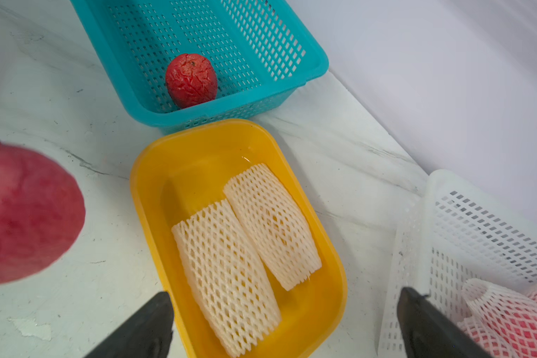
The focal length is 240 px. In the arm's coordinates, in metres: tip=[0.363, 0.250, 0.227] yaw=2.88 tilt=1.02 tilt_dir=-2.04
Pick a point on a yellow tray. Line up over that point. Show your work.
Yellow tray: pixel (185, 167)
Where the gripper would land: (229, 308)
Gap right in the picture ≈ -0.071 m
Gap up in the picture ≈ 0.149 m
Picture right, in the arm's axes = (cos(yaw), sin(yaw)) = (cos(2.88), sin(2.88)) = (-0.966, 0.259)
Picture up, in the arm's axes = (-sin(yaw), cos(yaw)) = (-0.259, -0.966)
Move = gap right × picture right + gap up × picture up = -0.071 × (-0.966, 0.259) + 0.149 × (-0.259, -0.966) = (0.030, -0.162) m
Target = tip + move = (0.363, 0.250) + (0.030, -0.162) = (0.393, 0.088) m
Length of the move = √(0.030² + (-0.162)²) = 0.165 m
Lined up already (within 0.02 m)? 0.165 ≥ 0.02, so no
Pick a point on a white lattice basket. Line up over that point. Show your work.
White lattice basket: pixel (463, 239)
Where the gripper would land: (229, 308)
Gap right in the picture ≈ 0.336 m
Gap up in the picture ≈ 0.090 m
Picture right, in the arm's axes = (cos(yaw), sin(yaw)) = (cos(2.88), sin(2.88)) = (-0.966, 0.259)
Picture up, in the arm's axes = (-sin(yaw), cos(yaw)) = (-0.259, -0.966)
Move = gap right × picture right + gap up × picture up = 0.336 × (-0.966, 0.259) + 0.090 × (-0.259, -0.966) = (-0.348, 0.000) m
Target = tip + move = (0.363, 0.250) + (-0.348, 0.000) = (0.015, 0.250) m
Length of the move = √((-0.348)² + 0.000²) = 0.348 m
Lined up already (within 0.02 m)? 0.348 ≥ 0.02, so no
